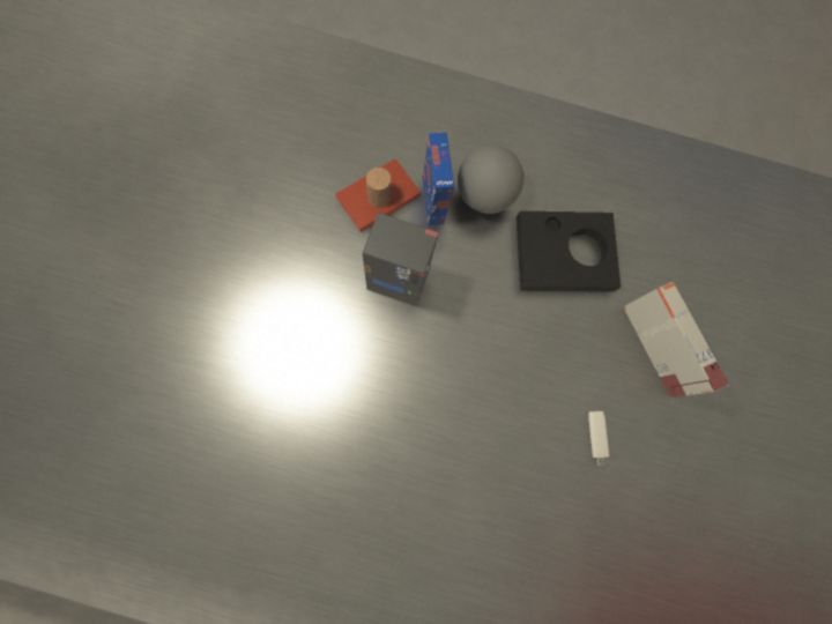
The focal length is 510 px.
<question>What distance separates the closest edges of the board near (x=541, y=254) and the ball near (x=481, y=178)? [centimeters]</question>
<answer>1.1</answer>
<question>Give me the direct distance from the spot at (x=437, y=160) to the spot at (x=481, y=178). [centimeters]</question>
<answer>4.7</answer>
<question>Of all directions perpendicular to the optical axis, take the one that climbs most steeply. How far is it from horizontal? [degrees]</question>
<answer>14</answer>
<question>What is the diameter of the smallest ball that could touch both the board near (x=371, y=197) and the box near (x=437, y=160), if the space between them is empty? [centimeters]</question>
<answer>0.4</answer>
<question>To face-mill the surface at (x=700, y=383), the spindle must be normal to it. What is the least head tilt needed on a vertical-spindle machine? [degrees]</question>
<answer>90</answer>
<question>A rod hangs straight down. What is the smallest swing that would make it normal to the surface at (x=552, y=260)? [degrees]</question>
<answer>0</answer>
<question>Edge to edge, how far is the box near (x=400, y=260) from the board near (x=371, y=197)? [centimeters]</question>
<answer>3.0</answer>
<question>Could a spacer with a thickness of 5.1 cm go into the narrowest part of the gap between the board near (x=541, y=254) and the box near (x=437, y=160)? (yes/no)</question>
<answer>yes</answer>
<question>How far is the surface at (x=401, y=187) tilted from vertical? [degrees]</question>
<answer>90</answer>
